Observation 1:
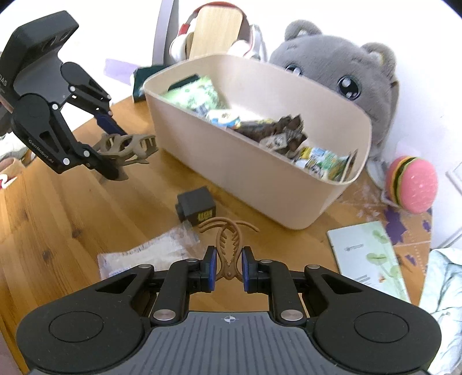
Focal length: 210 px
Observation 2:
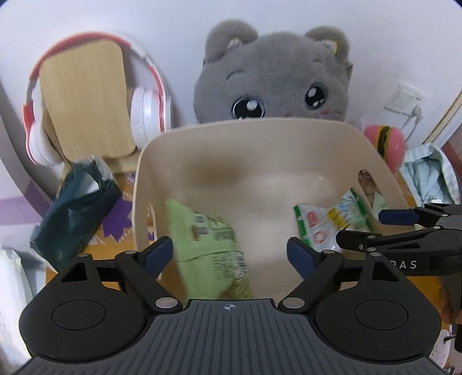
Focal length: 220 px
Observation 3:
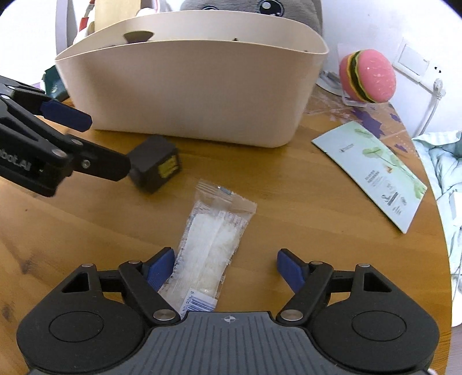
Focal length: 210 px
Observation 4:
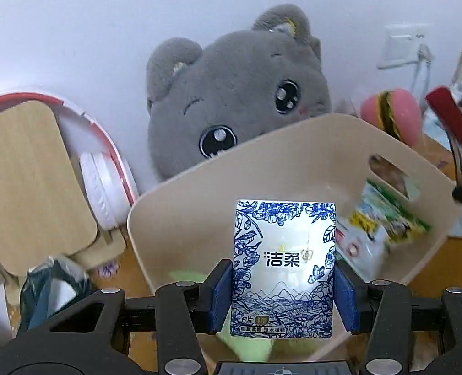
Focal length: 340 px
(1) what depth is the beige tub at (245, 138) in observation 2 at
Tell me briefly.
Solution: 25.4 centimeters, roughly.
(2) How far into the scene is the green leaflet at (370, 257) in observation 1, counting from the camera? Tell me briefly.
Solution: Looks like 25.8 centimeters.
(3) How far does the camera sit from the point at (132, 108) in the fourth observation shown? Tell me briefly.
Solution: Roughly 37.6 centimeters from the viewpoint.
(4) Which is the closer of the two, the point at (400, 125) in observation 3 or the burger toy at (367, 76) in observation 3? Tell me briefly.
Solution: It looks like the burger toy at (367, 76) in observation 3 is nearer.
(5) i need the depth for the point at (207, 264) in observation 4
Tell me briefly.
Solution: The point at (207, 264) in observation 4 sits about 38.3 centimeters away.
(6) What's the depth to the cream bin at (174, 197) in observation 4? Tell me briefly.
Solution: 32.5 centimeters.
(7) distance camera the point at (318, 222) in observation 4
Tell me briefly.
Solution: That's 13.0 centimeters.
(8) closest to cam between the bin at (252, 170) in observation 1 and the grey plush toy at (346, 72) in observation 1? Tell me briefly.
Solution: The bin sits closer.
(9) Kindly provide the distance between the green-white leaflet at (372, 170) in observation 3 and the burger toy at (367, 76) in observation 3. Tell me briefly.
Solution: My estimate is 14.5 centimeters.
